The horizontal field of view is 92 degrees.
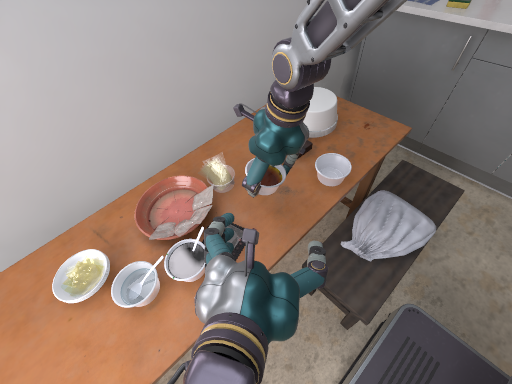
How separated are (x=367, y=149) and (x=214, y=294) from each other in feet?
2.727

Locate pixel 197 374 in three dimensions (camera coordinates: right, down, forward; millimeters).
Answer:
(-56, 175, 239)

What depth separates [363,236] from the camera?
99.7 cm

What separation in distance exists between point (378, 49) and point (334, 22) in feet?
5.328

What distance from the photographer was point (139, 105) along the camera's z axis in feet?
3.081

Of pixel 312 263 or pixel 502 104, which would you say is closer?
pixel 312 263

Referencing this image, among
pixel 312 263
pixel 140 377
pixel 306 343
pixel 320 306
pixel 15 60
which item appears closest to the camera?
pixel 312 263

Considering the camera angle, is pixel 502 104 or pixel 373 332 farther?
pixel 502 104

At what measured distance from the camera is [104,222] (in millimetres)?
841

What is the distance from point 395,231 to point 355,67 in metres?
1.477

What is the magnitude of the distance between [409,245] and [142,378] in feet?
3.133

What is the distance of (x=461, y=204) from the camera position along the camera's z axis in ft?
5.259

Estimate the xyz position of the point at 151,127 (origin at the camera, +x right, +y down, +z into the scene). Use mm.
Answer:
(-429, -265, 1022)

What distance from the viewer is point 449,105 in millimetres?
1490

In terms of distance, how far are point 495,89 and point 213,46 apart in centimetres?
144.8

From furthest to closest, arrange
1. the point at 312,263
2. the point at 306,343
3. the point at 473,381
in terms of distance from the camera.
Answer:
the point at 306,343 > the point at 473,381 > the point at 312,263

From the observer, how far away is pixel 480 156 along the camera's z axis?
152.8 centimetres

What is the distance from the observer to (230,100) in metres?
1.235

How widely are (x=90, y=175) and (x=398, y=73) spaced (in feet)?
5.953

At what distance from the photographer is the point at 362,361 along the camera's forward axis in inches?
37.02

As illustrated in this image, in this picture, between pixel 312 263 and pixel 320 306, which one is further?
pixel 320 306

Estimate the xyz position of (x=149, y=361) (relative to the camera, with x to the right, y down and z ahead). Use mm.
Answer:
(-251, 400, 587)

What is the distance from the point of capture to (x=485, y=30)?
47.06 inches
